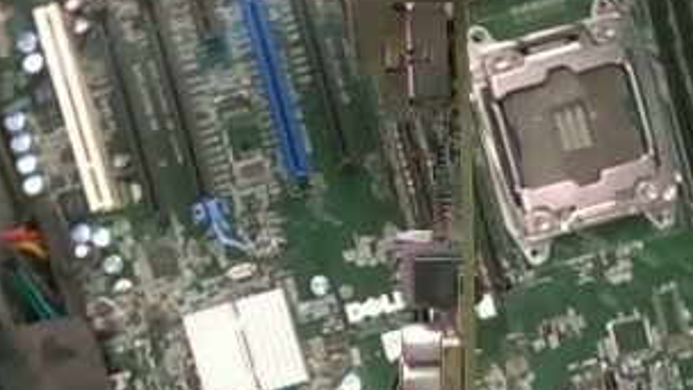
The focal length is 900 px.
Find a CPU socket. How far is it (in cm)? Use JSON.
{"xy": [573, 128], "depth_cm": 37.8}
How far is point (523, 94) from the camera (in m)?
0.38
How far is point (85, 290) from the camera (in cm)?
38.1
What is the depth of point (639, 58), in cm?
37.7
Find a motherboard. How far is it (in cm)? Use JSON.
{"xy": [233, 192], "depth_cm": 38.1}
